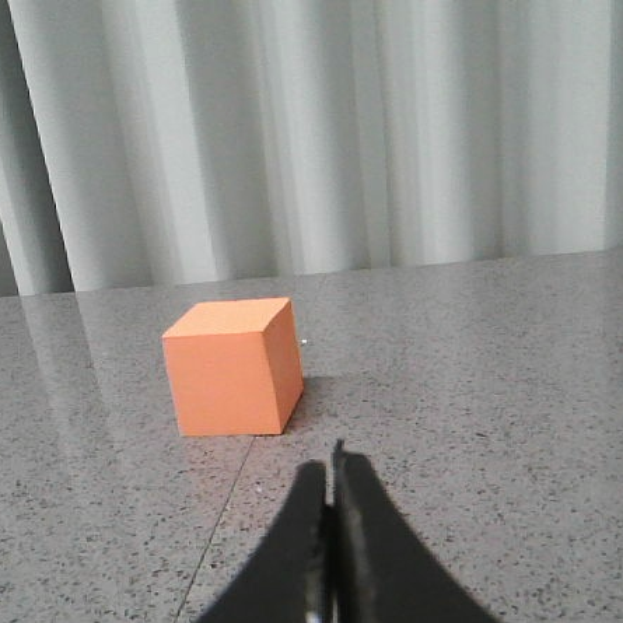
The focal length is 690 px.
(1) How far would my fingertips travel in a straight line to get to the orange cube?
Solution: About 26.5cm straight-line.
